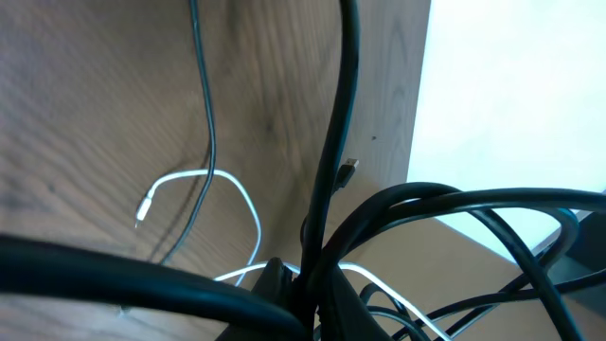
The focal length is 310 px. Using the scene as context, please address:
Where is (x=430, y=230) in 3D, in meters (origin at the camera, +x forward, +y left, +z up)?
(0.973, -0.397, -0.190)

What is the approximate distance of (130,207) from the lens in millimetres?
255

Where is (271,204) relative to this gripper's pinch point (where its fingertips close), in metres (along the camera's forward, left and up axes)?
(0.323, 0.045, -0.011)

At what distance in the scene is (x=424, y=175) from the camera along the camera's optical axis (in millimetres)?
871

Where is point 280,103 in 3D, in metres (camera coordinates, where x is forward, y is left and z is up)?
(0.333, 0.027, 0.073)

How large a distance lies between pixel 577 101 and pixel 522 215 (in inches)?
14.35

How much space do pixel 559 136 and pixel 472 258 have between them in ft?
1.635

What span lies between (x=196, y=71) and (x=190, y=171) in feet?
0.304

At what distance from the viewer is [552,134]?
528mm

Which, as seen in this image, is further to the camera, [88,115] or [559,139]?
[559,139]

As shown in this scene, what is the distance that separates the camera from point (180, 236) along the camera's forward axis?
0.317 metres

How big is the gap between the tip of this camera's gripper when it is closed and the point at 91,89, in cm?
18.6

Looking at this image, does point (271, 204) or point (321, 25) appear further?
point (271, 204)

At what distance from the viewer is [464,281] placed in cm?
87.1

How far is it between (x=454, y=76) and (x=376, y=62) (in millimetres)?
214

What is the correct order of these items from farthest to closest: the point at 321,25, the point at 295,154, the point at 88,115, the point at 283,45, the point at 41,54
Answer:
the point at 295,154 → the point at 321,25 → the point at 283,45 → the point at 88,115 → the point at 41,54

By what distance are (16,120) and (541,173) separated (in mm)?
765

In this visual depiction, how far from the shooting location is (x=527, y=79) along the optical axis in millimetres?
486

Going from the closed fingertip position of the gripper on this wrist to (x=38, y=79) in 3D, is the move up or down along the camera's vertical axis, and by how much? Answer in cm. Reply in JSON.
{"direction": "up", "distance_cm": 8.5}

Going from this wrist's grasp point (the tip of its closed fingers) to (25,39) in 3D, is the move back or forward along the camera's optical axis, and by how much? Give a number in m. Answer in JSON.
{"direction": "forward", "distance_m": 0.064}

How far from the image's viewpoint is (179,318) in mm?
389

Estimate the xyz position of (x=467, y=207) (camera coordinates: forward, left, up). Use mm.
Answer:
(89, -47, -11)

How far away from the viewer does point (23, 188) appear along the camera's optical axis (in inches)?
7.50

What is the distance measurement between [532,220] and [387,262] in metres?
0.395

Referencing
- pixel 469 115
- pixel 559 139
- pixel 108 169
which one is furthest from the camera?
pixel 469 115

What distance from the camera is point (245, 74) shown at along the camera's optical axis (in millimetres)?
278

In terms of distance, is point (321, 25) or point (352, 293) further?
point (321, 25)
